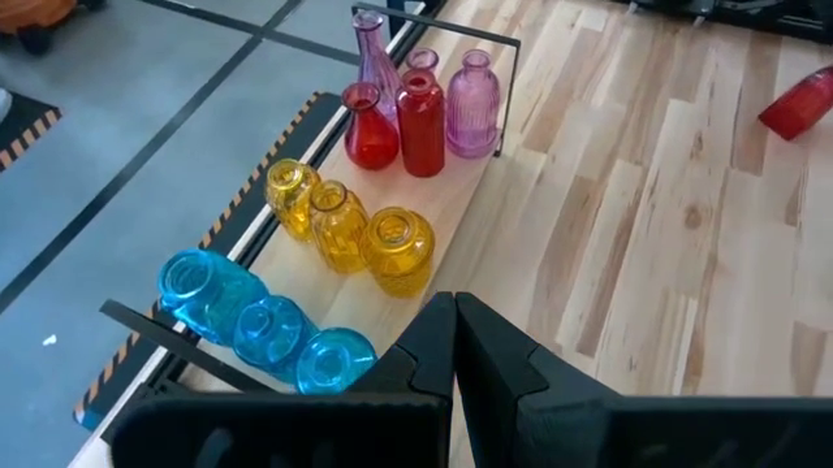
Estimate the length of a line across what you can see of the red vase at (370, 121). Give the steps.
Physical span ≈ 10.2 cm
Endpoints: (368, 83), (373, 169)
Span in pixels = √((373 - 368)² + (169 - 83)²) = 86 px
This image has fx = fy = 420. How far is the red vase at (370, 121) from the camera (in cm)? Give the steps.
Depth = focal length × physical span / span in pixels = 420 × 10.2 / 86 = 49.8 cm
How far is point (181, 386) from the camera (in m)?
0.450
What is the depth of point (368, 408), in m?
0.035
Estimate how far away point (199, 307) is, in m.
0.336
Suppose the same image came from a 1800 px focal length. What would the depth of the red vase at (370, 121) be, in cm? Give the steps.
Depth = focal length × physical span / span in pixels = 1800 × 10.2 / 86 = 213.5 cm
